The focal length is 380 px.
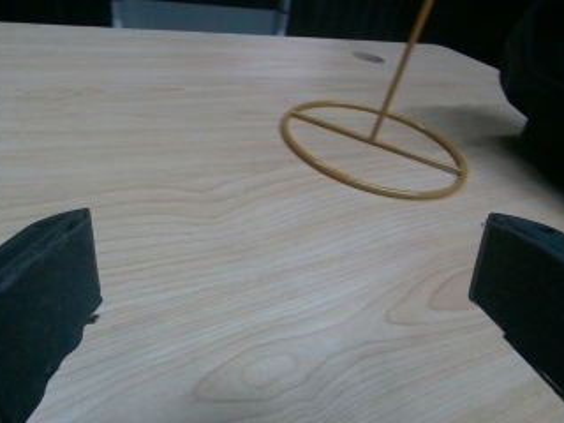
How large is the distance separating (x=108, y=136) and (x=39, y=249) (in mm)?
228

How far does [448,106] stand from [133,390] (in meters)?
0.459

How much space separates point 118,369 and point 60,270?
8.9 cm

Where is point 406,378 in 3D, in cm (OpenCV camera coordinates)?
(5.2, 7.0, 16.6)

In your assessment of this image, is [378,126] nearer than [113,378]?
No

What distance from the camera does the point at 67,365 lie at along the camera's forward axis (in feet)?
0.447

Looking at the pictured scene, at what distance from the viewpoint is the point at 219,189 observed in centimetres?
24.4

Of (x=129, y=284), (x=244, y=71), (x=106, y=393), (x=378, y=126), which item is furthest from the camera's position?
(x=244, y=71)

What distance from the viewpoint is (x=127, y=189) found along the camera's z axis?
22.5 centimetres

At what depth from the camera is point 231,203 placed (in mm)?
236

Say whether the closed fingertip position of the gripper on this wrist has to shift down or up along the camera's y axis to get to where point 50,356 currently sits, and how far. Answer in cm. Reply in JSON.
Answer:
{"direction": "down", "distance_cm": 1.9}

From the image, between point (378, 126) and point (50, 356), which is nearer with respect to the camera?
point (50, 356)

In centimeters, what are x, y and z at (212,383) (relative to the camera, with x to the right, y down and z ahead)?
(-2.7, 6.6, 14.4)

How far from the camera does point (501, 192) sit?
319 millimetres

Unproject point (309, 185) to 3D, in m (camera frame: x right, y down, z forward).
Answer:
(0.018, -0.018, 0.270)

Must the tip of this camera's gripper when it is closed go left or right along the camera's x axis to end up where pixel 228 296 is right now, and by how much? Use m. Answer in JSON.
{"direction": "left", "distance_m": 0.025}

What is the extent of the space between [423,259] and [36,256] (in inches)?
8.31

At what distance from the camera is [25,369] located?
0.059 m

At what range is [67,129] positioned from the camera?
264 millimetres

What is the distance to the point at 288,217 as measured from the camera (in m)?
0.236

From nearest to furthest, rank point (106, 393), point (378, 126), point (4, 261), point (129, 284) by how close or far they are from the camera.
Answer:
point (4, 261) < point (106, 393) < point (129, 284) < point (378, 126)

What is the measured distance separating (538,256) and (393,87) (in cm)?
26.0

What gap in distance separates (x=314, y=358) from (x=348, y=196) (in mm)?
132

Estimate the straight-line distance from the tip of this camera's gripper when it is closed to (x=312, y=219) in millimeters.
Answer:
127

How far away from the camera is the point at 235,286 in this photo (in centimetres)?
18.5

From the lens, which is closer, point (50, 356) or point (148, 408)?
point (50, 356)

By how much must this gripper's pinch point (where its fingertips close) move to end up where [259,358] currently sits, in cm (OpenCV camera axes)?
(-0.9, 5.3, 4.3)
